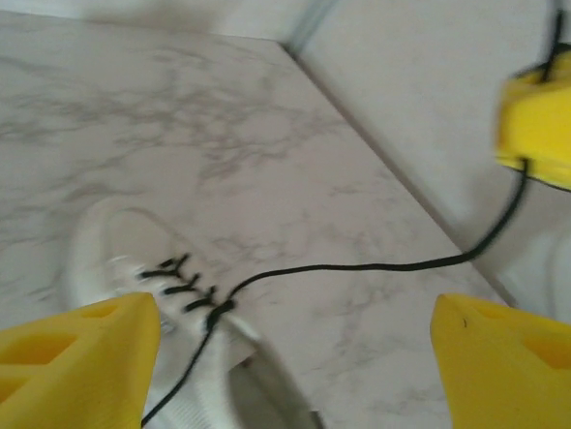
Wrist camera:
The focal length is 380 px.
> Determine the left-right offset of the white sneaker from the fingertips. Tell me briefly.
Around 0.033 metres to the left.
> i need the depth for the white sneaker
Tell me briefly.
That's 0.226 metres.
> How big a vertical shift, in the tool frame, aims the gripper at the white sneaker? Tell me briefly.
Offset is 0.139 metres down.
